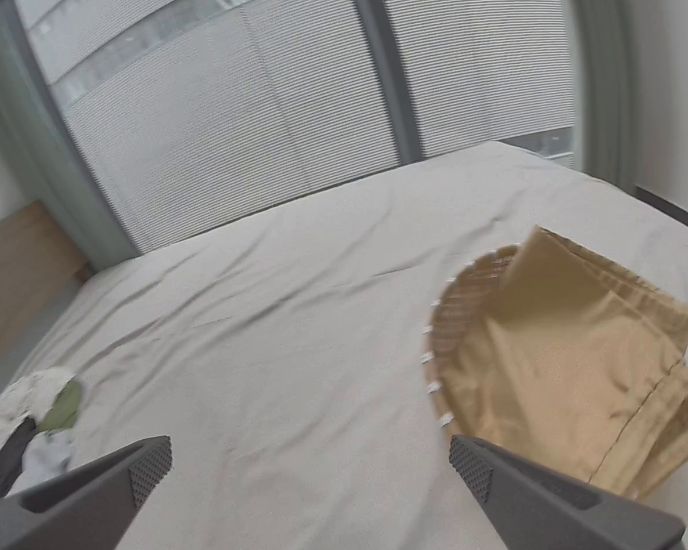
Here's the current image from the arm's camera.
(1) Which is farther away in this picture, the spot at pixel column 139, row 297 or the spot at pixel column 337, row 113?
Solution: The spot at pixel column 337, row 113
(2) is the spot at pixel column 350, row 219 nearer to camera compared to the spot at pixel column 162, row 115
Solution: Yep
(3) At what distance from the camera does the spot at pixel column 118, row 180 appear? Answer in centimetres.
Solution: 111.7 centimeters
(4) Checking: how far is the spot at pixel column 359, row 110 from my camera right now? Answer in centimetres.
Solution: 114.9 centimeters
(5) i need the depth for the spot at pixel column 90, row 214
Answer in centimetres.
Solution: 104.9 centimeters
